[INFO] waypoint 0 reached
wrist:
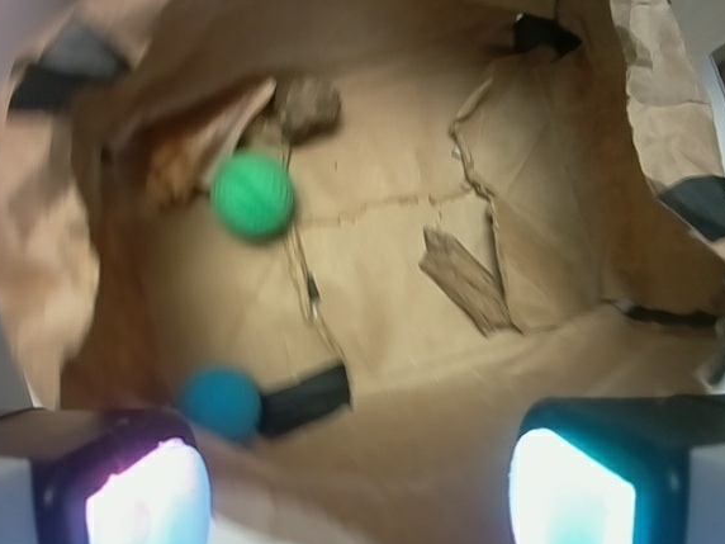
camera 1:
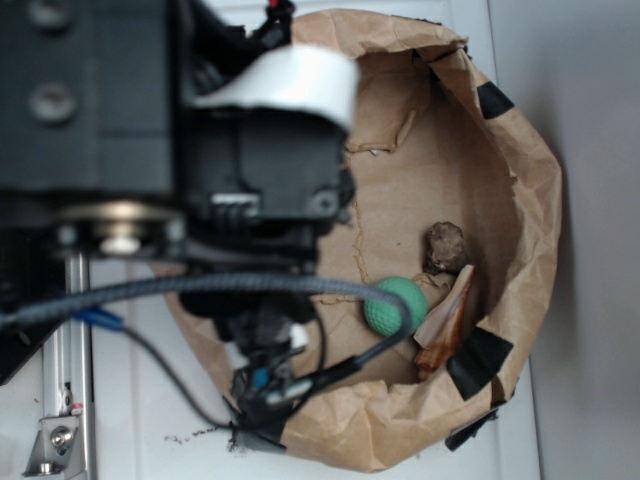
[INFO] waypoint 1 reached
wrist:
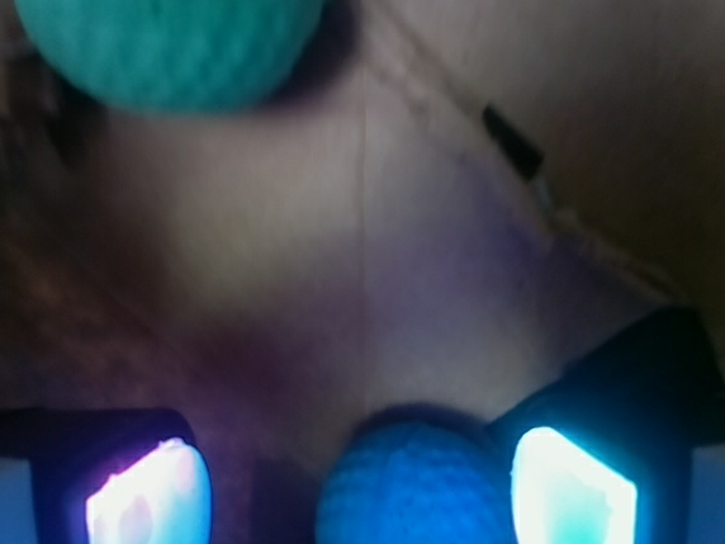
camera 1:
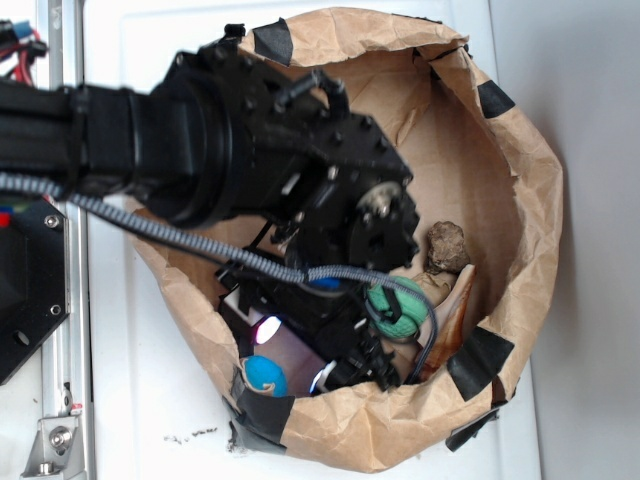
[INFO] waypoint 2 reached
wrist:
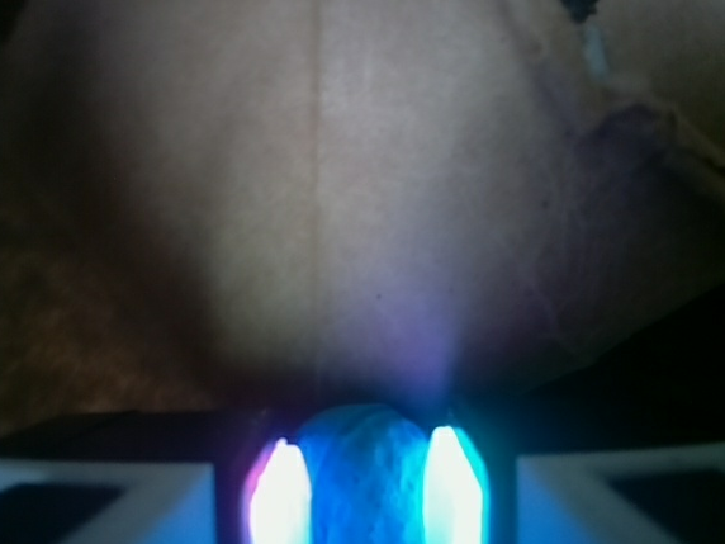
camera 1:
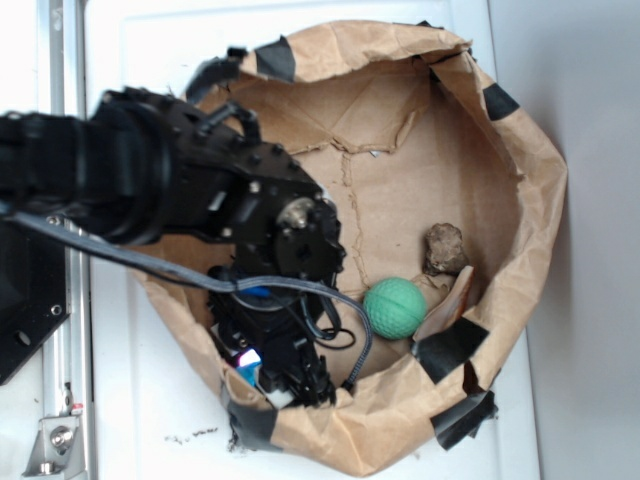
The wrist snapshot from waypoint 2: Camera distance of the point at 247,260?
From where the picture was taken, the point at 247,260 is about 63 mm away.
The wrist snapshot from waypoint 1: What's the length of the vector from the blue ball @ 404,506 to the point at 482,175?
The distance separating the blue ball @ 404,506 and the point at 482,175 is roughly 60 mm.
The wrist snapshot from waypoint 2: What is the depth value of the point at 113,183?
From where the picture was taken, the point at 113,183 is about 65 mm away.
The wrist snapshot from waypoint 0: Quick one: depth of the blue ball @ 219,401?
The estimated depth of the blue ball @ 219,401 from the camera is 185 mm.
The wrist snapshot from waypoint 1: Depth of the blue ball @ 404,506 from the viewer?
Seen from the camera, the blue ball @ 404,506 lies at a depth of 73 mm.
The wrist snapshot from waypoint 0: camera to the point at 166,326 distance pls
Looking through the camera, the point at 166,326 is about 219 mm away.
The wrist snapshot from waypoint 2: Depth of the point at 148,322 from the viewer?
Relative to the camera, the point at 148,322 sits at a depth of 74 mm.
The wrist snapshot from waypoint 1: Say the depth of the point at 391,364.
The estimated depth of the point at 391,364 from the camera is 94 mm.
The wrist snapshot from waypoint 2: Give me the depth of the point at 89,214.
The range from the camera to the point at 89,214 is 69 mm.
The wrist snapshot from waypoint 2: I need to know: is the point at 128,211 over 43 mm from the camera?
Yes
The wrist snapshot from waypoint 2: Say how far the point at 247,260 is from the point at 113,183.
distance from the point at 247,260 to the point at 113,183 is roughly 26 mm
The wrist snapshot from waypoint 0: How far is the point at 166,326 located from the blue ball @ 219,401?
Straight-line distance, the point at 166,326 to the blue ball @ 219,401: 61 mm.
